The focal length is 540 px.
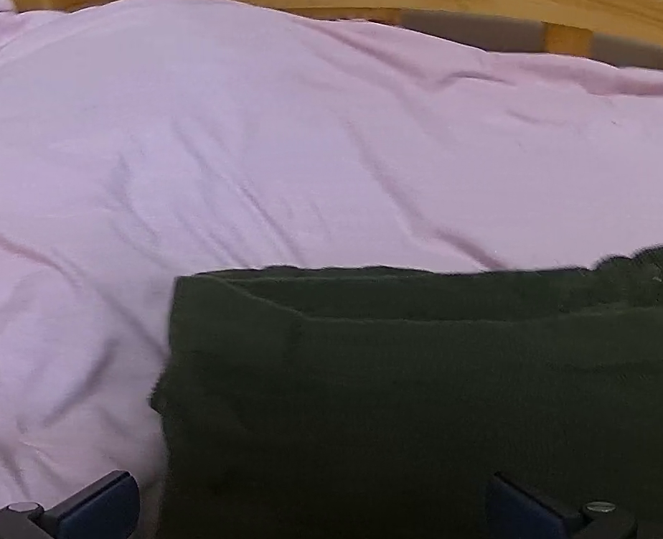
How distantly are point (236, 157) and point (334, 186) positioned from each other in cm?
6.7

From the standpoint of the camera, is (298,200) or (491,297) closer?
(491,297)

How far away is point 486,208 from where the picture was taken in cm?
37.4

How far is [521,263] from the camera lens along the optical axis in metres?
0.349

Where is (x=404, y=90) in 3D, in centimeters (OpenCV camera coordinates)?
(5.9, -14.6, 41.9)

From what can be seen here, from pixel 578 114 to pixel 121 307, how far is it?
417 millimetres

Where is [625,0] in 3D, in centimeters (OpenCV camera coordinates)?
(29.3, -28.3, 43.9)

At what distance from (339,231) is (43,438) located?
21.4 centimetres

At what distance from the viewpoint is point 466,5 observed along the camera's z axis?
0.463 m

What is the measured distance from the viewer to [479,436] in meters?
0.199

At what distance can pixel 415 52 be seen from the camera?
0.444 meters

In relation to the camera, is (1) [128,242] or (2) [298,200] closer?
(1) [128,242]

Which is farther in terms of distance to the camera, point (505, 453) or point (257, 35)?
point (257, 35)

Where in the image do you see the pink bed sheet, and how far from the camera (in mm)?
(90, 211), 258 mm

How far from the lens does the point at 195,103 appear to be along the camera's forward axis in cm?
33.6

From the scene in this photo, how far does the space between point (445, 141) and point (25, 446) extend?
34.6cm

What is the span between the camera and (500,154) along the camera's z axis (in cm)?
40.6

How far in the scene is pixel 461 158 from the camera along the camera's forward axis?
39.7 centimetres
